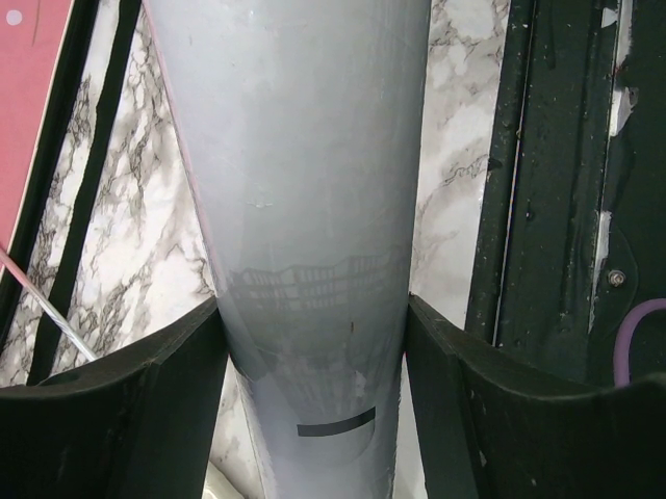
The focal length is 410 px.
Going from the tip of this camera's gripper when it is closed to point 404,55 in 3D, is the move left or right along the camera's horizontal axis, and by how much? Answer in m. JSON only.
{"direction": "right", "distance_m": 0.021}

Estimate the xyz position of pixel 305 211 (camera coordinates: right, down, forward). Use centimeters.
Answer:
(-0.7, -0.9, 9.0)

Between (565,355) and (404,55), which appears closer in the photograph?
(404,55)

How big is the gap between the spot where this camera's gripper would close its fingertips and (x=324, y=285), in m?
0.05

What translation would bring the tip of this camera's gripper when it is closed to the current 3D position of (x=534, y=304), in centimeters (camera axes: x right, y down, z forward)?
(15.7, 1.9, 15.8)

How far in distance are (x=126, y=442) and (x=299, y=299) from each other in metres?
0.05

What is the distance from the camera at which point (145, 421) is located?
0.08m

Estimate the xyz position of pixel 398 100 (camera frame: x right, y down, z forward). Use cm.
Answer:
(1.3, -3.3, 8.8)

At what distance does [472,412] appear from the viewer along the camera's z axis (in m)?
0.07

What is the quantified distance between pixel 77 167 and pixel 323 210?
0.38m

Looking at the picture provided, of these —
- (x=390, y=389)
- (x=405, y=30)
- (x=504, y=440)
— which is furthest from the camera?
(x=390, y=389)

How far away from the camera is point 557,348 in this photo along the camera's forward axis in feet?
0.99

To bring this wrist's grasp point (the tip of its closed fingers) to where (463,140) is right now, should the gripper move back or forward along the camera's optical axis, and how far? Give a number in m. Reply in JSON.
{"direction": "forward", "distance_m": 0.177}

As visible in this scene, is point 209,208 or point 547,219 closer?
point 209,208

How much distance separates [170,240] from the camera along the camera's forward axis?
35.9 cm

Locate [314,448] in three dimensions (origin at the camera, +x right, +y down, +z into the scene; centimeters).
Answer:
(-0.7, 6.2, 13.0)

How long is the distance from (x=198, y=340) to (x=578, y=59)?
1.171ft

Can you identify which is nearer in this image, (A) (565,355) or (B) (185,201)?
(A) (565,355)

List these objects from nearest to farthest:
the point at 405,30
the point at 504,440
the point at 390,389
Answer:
the point at 504,440 → the point at 405,30 → the point at 390,389

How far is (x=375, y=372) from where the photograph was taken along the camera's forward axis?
4.77 inches

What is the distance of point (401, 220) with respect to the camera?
10.3 cm

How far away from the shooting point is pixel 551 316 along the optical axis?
0.997ft

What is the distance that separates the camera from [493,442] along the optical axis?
0.06m

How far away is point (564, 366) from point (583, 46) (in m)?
0.25

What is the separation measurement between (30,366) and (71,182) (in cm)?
17.4

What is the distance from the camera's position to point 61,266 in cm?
37.3

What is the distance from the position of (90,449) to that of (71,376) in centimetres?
2.0
